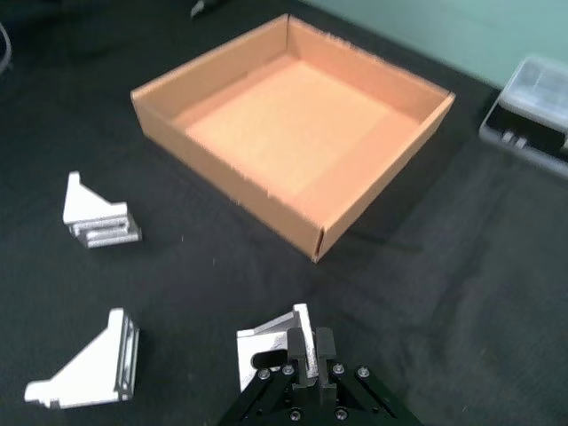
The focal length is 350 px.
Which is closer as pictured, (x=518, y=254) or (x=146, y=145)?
(x=518, y=254)

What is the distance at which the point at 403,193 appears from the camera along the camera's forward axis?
297 millimetres

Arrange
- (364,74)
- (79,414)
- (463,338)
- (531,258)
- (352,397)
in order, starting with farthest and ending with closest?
(364,74) > (531,258) > (463,338) > (79,414) > (352,397)

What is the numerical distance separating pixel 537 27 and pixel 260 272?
0.635 metres

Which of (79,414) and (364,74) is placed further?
(364,74)

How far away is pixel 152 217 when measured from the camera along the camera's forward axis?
26.3cm

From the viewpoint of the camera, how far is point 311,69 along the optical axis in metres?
0.394

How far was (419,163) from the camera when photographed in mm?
320

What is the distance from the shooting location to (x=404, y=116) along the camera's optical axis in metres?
0.356

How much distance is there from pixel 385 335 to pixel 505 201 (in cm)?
17.2

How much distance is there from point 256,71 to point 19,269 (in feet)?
0.939

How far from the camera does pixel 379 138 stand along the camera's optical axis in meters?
0.334

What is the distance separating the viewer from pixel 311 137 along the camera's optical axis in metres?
0.327

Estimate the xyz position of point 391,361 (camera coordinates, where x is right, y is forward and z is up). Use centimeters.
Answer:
(6.7, 21.4, -9.1)

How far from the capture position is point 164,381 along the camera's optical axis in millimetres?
199

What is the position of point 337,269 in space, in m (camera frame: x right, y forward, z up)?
(0.039, 0.249, -0.040)

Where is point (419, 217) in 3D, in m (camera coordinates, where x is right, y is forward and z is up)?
(0.110, 0.282, -0.003)

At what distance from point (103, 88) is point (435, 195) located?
0.334 metres

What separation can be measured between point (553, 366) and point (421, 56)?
0.356 m

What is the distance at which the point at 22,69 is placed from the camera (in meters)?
0.356

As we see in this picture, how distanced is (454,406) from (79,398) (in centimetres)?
20.7

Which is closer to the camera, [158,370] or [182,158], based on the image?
[158,370]

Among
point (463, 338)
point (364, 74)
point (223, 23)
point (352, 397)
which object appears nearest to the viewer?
point (352, 397)
